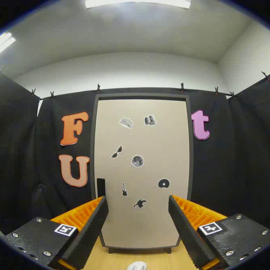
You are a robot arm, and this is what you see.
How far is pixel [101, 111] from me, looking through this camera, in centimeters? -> ~47.5 centimeters
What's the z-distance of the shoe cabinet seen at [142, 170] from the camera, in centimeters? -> ~42.0 centimeters
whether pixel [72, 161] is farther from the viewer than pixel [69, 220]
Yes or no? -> Yes
